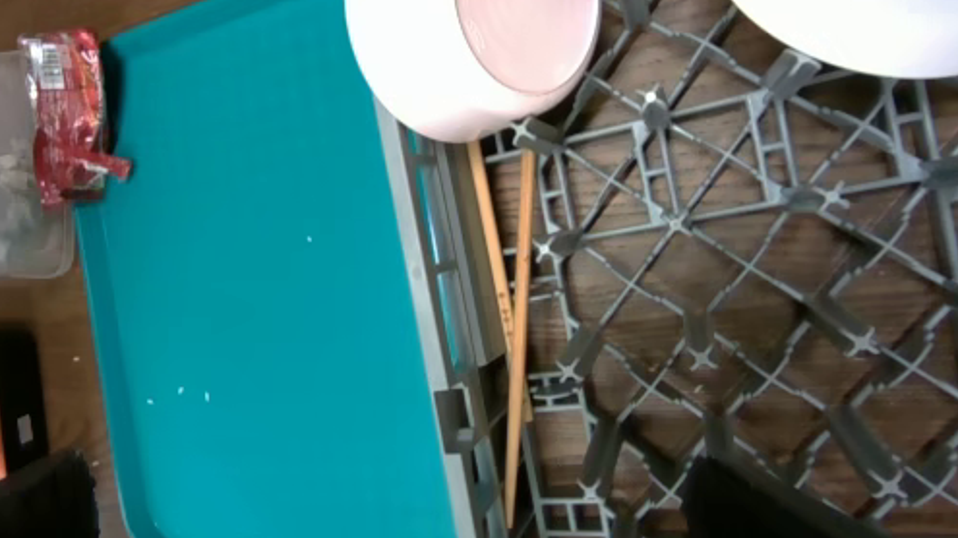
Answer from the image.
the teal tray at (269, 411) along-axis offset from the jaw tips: 286 mm
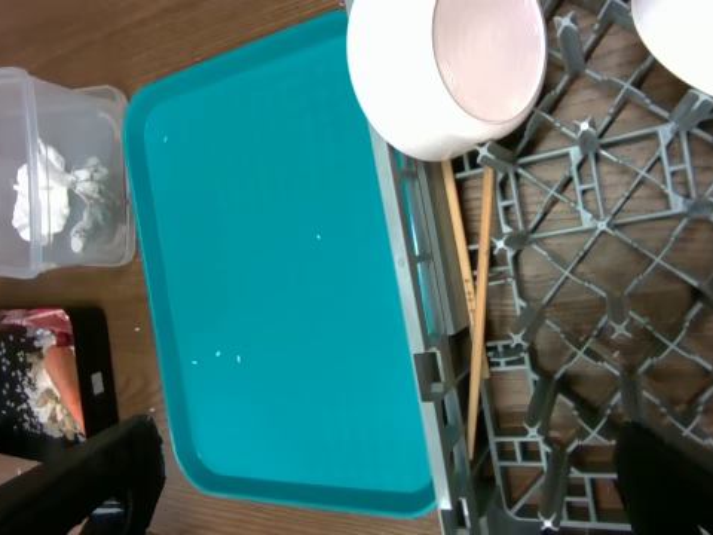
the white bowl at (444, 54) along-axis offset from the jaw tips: 182 mm
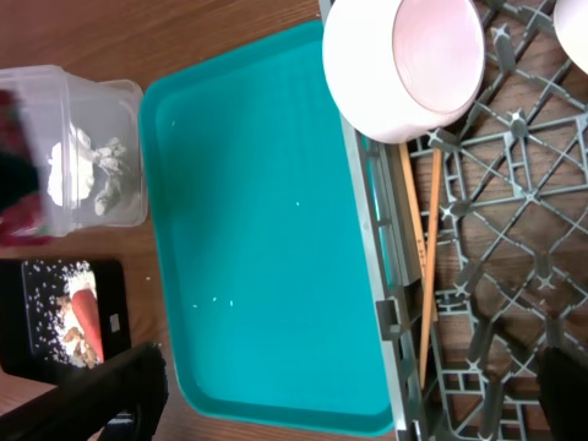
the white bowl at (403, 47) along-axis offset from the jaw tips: 185 mm
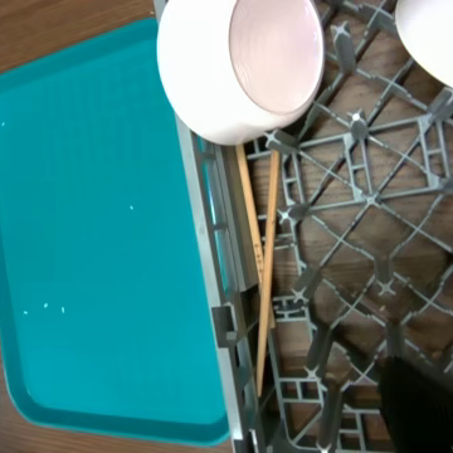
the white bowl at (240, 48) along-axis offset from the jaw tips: 185 mm
